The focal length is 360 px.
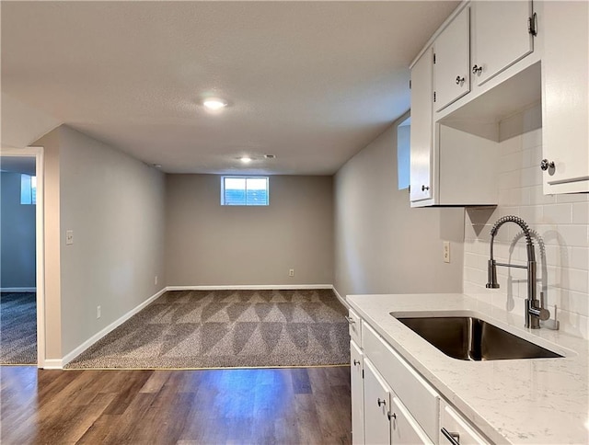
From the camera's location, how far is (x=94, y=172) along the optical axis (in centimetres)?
378

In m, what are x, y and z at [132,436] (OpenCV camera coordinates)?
(-1.00, 1.32, 2.19)

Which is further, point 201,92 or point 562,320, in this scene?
point 201,92

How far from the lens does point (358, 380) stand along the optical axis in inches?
71.9

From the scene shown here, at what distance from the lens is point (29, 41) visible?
1734 mm

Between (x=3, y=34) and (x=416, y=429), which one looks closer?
(x=416, y=429)

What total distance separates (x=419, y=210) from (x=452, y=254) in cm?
56

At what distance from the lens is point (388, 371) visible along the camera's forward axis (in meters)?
1.36

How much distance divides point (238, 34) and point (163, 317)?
4124mm

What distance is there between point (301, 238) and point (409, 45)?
5134mm

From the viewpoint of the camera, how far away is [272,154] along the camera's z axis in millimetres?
4590

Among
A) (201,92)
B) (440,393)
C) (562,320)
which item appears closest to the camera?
(440,393)

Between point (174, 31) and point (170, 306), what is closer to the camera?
point (174, 31)

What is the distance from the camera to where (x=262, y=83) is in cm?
225

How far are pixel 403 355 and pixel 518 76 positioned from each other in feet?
3.32

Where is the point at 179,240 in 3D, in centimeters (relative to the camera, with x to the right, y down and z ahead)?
(-214, 33, 659)

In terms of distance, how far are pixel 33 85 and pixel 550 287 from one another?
3.07 m

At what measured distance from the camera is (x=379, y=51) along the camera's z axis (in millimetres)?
1841

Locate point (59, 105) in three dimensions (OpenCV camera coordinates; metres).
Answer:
(-1.77, -0.88, 2.67)

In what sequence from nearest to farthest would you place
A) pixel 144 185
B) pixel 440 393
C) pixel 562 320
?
pixel 440 393
pixel 562 320
pixel 144 185

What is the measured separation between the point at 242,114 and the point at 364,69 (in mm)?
1182

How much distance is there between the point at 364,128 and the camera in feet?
11.0

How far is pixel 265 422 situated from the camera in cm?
234
